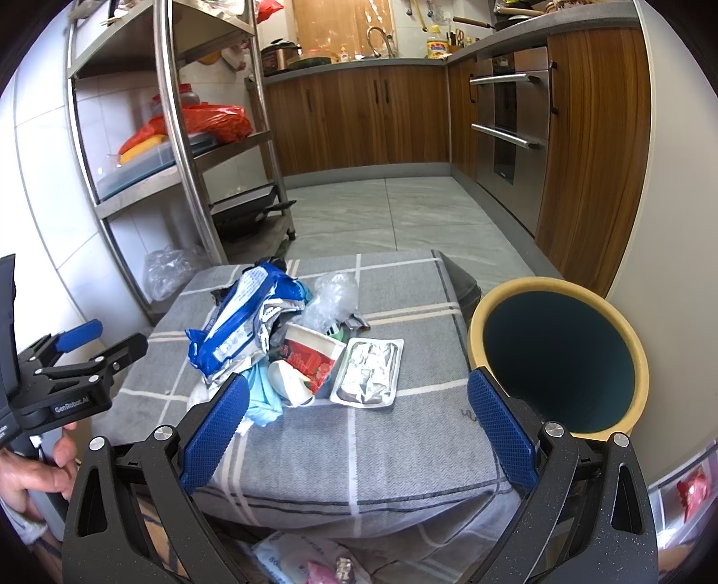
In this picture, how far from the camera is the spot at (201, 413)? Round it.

3 in

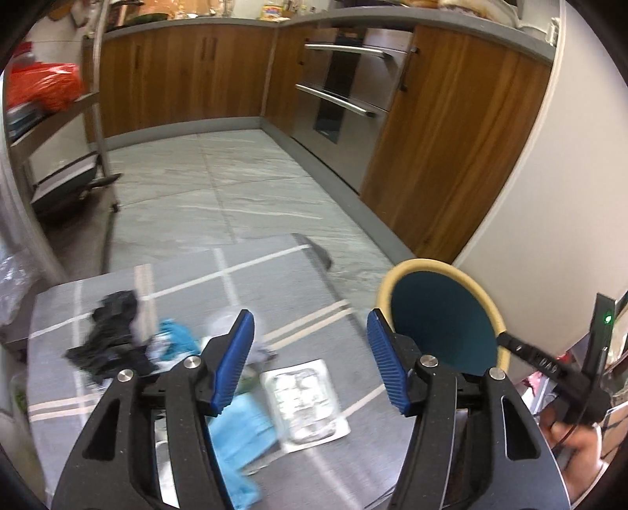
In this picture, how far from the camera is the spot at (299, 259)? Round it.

15 in

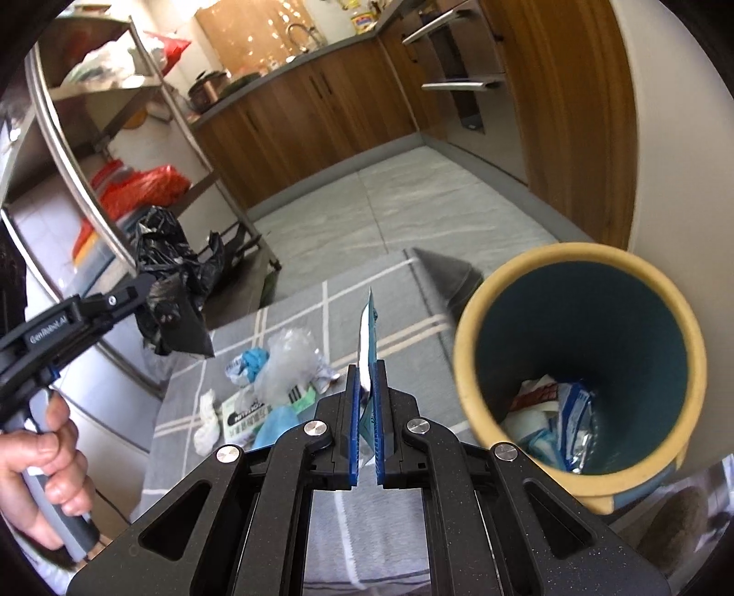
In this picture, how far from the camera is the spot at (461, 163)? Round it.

42 in

